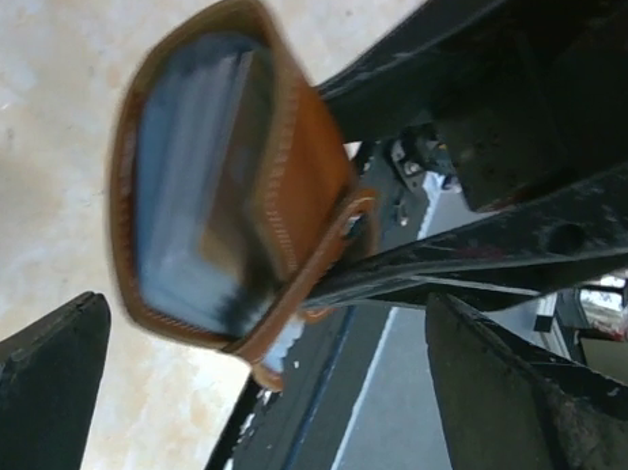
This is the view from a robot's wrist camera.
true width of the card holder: 69 mm
